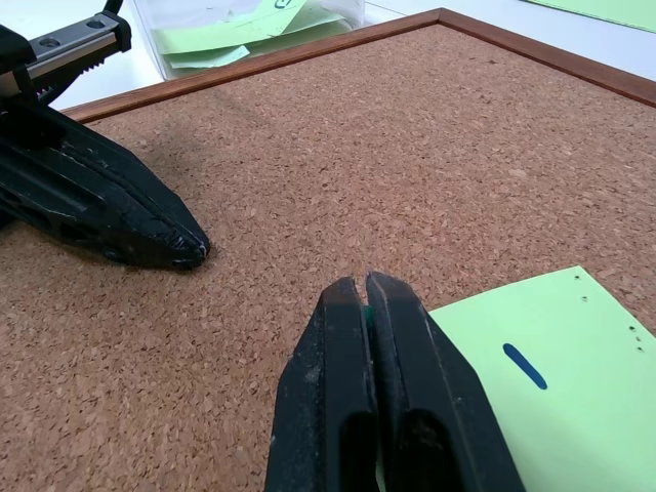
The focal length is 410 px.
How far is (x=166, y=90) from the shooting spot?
0.689ft

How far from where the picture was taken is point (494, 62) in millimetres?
214

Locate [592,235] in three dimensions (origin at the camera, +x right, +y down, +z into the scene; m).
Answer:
(0.083, -0.004, 0.123)

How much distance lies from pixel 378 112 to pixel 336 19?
13.6 cm

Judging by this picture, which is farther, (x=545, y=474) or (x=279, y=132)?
(x=279, y=132)

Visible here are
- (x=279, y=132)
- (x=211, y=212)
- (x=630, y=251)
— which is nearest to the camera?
(x=630, y=251)

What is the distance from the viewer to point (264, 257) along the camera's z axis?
12.6 cm

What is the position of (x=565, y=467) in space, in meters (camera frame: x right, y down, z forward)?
(0.049, 0.044, 0.080)

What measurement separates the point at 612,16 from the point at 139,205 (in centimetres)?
33.5

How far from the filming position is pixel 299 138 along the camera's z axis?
0.173 meters

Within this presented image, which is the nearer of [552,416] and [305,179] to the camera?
[552,416]

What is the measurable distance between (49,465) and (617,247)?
158 mm

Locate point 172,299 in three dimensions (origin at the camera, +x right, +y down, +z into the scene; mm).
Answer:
(-43, 15, 117)

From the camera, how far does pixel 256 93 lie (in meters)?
0.206

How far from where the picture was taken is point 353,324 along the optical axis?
76mm

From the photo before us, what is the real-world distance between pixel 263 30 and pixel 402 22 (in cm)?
9.1

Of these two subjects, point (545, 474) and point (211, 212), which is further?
point (211, 212)

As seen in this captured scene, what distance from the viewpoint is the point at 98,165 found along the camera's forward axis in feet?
0.384

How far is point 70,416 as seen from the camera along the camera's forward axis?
95 mm

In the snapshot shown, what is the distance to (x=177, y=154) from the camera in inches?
6.74

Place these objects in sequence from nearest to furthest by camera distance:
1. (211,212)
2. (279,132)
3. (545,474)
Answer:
1. (545,474)
2. (211,212)
3. (279,132)

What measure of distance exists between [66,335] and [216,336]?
0.141 feet
